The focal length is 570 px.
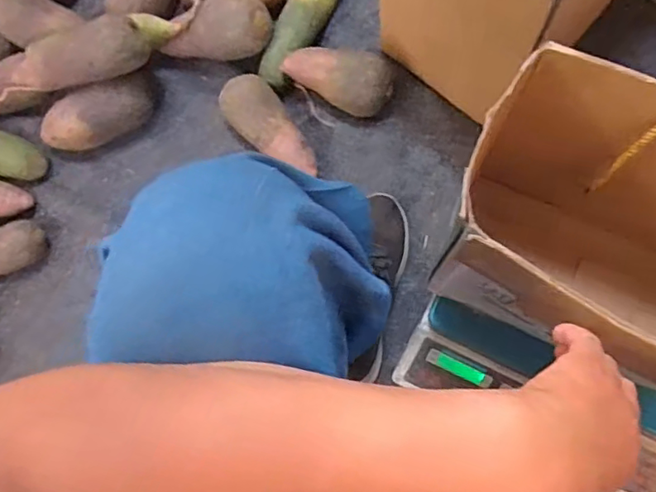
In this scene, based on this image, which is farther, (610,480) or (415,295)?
(415,295)

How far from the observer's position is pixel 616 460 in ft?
0.862

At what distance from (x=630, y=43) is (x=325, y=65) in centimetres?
44.0

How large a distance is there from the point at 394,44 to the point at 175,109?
0.320 m

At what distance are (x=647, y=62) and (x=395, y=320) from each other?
0.513 meters

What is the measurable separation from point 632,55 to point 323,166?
0.468m

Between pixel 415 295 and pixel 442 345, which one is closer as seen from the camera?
pixel 442 345

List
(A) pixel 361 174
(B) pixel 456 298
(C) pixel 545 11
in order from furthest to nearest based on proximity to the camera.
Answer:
(A) pixel 361 174 → (B) pixel 456 298 → (C) pixel 545 11

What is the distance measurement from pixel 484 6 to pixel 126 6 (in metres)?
0.499

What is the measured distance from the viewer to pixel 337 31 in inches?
32.10

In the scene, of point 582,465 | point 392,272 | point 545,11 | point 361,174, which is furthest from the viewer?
point 361,174

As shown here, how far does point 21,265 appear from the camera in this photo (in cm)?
78.8

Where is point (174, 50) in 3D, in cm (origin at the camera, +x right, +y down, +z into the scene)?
(-20.0, -25.9, 76.6)

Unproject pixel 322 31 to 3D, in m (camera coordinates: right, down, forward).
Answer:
(-0.007, -0.299, 0.796)

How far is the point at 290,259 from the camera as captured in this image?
0.254m

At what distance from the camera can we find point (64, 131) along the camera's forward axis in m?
0.746

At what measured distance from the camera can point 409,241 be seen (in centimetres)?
73.0

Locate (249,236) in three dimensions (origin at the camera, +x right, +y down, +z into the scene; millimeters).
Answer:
(-33, -4, 247)

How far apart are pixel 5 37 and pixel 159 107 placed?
216 mm

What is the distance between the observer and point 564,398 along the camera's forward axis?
252 millimetres

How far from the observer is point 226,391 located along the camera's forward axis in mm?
233

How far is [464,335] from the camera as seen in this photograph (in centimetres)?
60.5

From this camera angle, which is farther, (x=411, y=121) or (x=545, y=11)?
(x=411, y=121)
